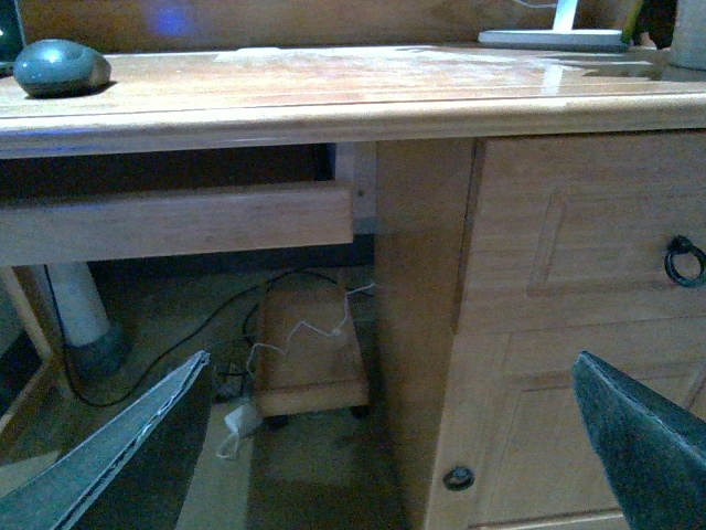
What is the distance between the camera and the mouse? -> Close to 34.8 cm.
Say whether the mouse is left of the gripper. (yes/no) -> yes
